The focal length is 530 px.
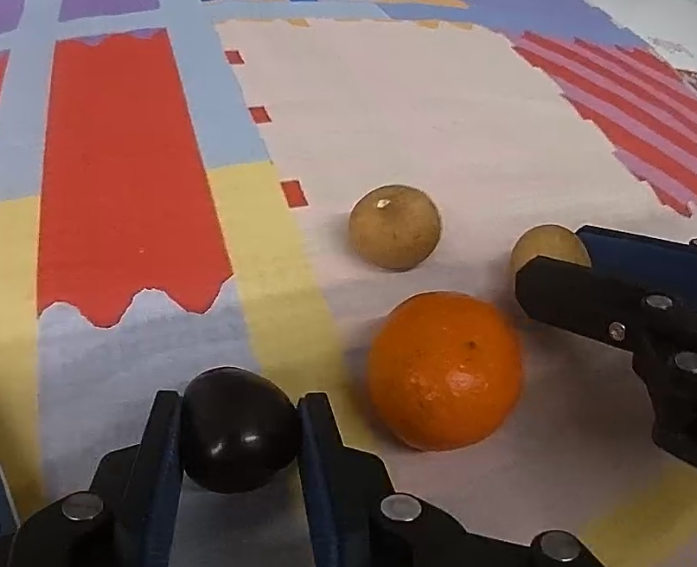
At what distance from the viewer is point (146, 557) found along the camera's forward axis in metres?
0.069

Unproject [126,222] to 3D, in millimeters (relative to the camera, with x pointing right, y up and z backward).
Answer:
(-72, 20, -162)

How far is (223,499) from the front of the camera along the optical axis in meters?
0.118

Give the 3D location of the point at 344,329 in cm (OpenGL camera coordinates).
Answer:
(-0.1, -1.3, -15.5)

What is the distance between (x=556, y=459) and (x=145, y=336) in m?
0.125

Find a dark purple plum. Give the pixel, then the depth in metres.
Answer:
(240, 441), 0.104 metres

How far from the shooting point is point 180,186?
176 mm

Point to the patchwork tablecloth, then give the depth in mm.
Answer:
(420, 110), 236 mm

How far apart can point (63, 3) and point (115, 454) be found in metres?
0.287

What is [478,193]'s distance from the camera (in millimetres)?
207

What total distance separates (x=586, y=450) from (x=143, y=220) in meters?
0.159

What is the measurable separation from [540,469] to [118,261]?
14.1 centimetres

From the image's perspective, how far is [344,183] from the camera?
7.61 inches

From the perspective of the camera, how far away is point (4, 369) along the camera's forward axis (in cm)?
12.2

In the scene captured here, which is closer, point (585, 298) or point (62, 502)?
point (62, 502)

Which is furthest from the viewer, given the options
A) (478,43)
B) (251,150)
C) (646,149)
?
(478,43)

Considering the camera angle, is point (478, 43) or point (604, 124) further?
point (478, 43)

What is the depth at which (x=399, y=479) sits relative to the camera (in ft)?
0.429

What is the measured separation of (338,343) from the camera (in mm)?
152

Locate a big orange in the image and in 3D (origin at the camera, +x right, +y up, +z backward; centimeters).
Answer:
(446, 370), at (2.2, -1.9, -11.7)
